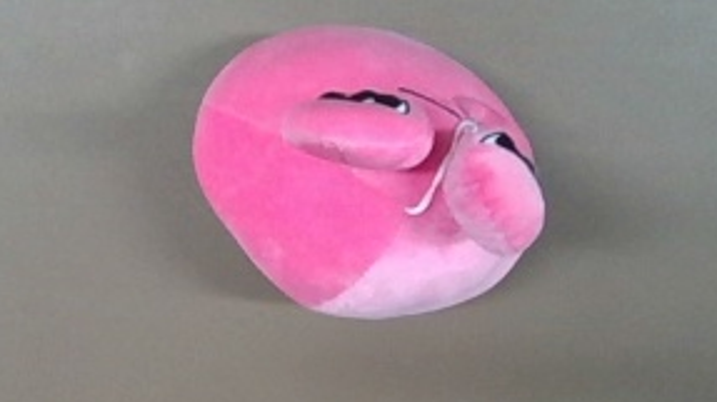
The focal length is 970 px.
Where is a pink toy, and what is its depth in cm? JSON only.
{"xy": [360, 161], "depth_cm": 39.6}
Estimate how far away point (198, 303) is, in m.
0.604
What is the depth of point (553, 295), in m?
0.590
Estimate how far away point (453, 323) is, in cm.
59.9
